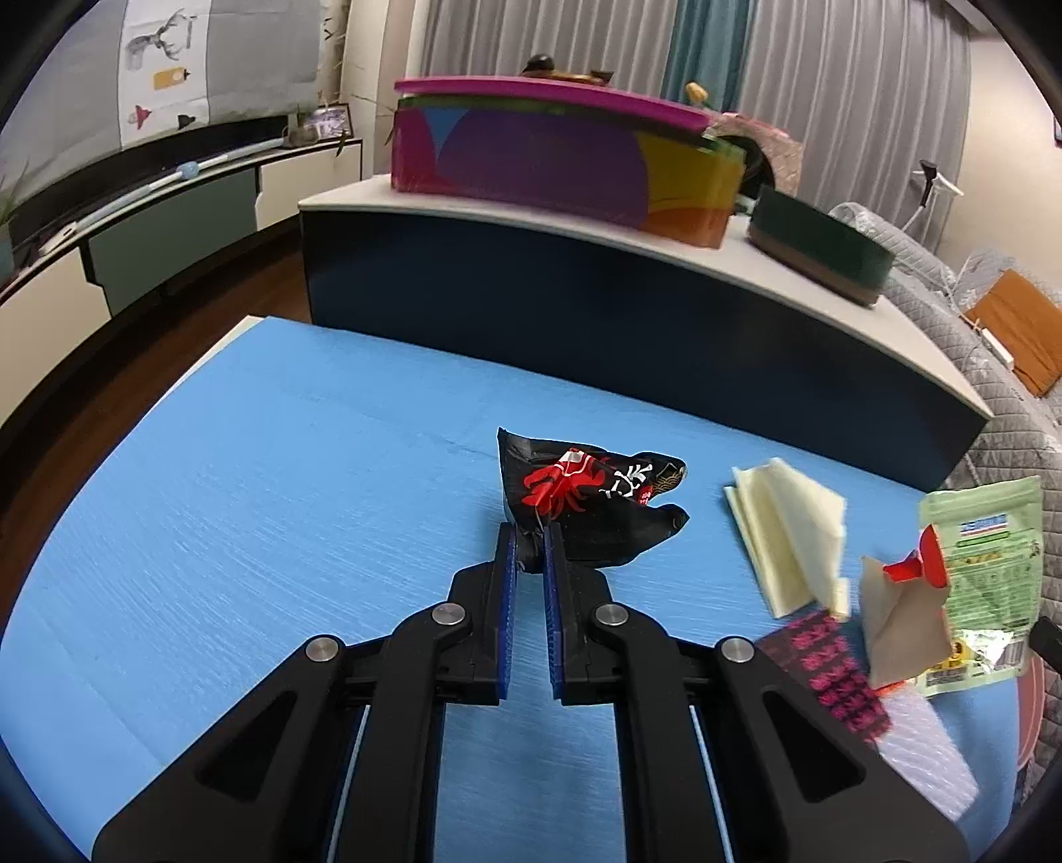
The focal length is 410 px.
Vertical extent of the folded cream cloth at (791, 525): 4.4 cm
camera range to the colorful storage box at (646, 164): 19.6 cm
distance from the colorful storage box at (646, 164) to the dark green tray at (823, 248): 16.0 cm
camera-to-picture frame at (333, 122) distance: 108.4 cm
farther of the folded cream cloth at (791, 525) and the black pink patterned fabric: the folded cream cloth
